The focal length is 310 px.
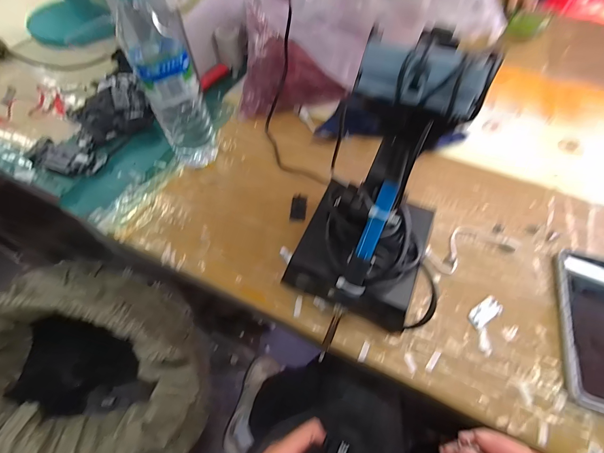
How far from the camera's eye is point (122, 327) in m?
0.476

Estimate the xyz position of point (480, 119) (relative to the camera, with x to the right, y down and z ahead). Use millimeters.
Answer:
(285, -172, 499)

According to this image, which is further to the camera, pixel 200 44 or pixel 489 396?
pixel 200 44

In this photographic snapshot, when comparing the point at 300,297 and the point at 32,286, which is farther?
the point at 32,286

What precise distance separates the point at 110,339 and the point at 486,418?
0.588 metres

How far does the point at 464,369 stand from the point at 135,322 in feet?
1.502

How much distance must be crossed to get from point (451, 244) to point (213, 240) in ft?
0.959

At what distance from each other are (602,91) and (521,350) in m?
0.520

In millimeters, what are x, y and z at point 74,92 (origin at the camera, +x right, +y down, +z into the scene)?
(-418, -246, 573)

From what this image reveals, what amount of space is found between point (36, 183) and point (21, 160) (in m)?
0.058

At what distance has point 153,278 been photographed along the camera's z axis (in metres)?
0.566

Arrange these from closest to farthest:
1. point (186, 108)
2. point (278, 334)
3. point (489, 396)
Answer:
point (489, 396) < point (186, 108) < point (278, 334)

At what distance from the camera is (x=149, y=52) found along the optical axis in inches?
14.32

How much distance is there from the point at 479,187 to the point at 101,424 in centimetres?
64.1

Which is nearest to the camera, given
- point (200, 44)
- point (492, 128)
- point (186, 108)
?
point (186, 108)

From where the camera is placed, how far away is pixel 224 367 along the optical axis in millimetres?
1031

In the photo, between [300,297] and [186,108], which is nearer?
[300,297]

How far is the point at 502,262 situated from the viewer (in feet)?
1.198

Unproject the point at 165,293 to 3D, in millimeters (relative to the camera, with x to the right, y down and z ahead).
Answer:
(-247, 120, 564)

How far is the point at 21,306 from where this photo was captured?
444 mm

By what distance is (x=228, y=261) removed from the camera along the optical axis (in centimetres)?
37.3

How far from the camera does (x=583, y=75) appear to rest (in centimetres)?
56.6

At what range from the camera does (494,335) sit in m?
0.320
